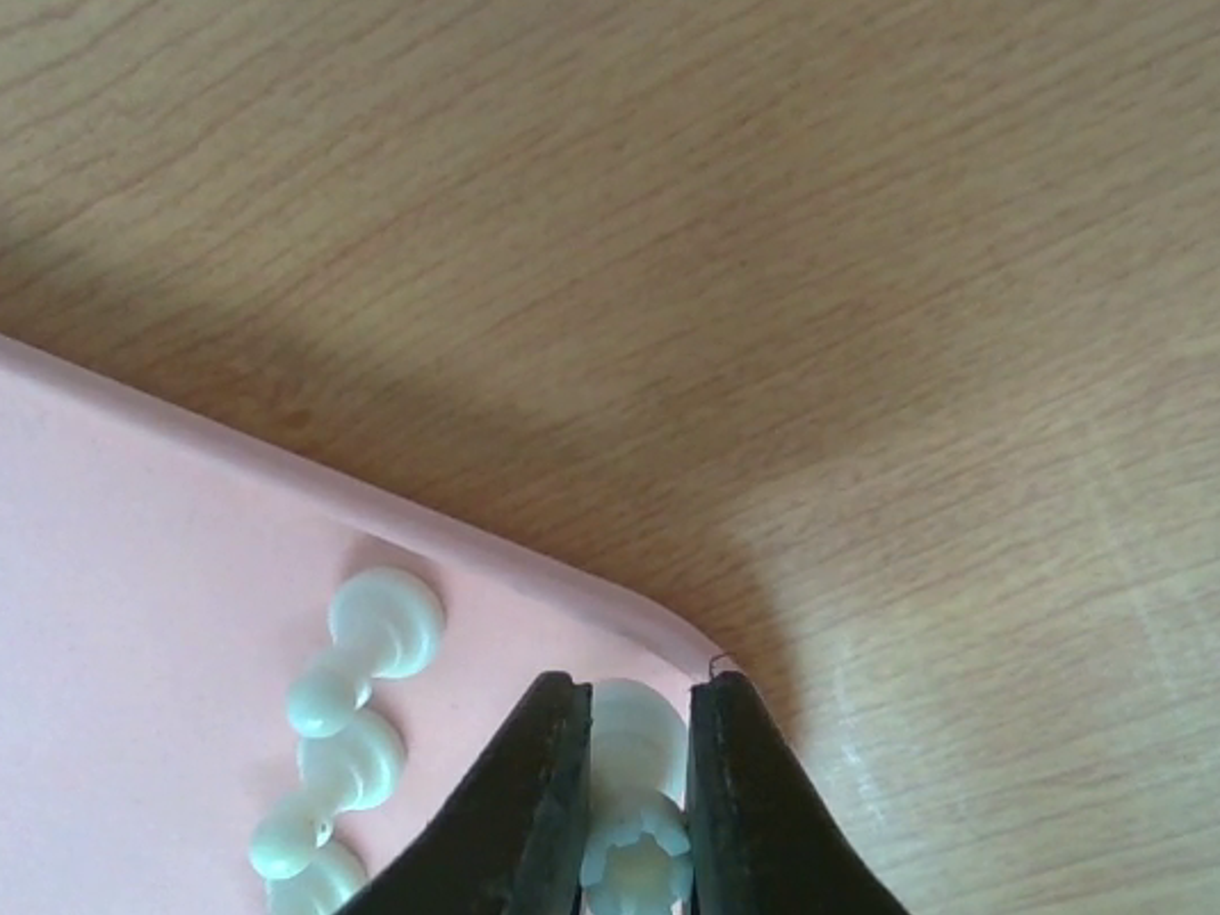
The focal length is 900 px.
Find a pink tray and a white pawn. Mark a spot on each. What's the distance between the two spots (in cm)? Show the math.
Pink tray: pixel (126, 567), depth: about 13.2 cm
White pawn: pixel (386, 619), depth: about 11.8 cm
Offset in the image plane: about 4.3 cm
Depth offset = 13.2 - 11.8 = 1.4 cm
Straight-line distance = sqrt(offset in the image plane^2 + depth offset^2) = sqrt(4.3^2 + 1.4^2) = 4.5 cm
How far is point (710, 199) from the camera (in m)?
0.10
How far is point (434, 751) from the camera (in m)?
0.13
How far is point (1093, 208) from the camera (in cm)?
9.6
